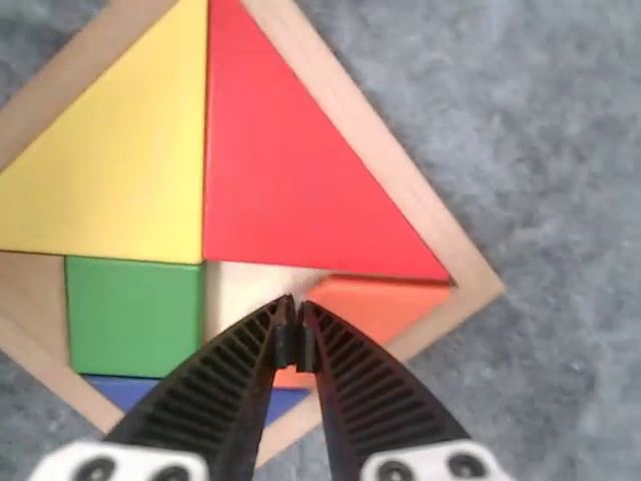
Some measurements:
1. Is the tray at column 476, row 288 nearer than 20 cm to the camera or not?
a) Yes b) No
a)
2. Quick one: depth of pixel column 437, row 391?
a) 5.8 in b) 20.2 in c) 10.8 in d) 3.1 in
a)
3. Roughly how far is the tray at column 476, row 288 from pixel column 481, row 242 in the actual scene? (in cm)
1.4 cm
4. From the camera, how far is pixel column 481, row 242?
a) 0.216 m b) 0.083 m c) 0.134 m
c)
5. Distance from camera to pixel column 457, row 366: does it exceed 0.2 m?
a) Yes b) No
b)
